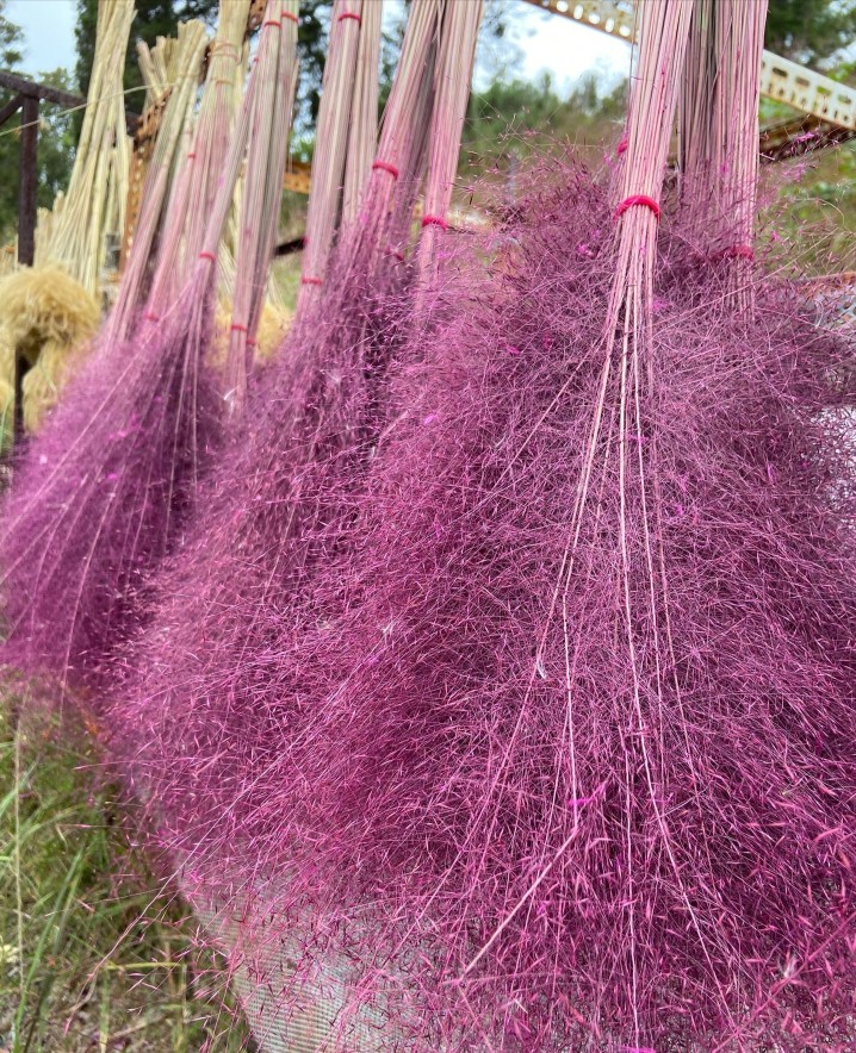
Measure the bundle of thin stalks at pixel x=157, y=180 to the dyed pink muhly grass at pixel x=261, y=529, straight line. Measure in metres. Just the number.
0.68
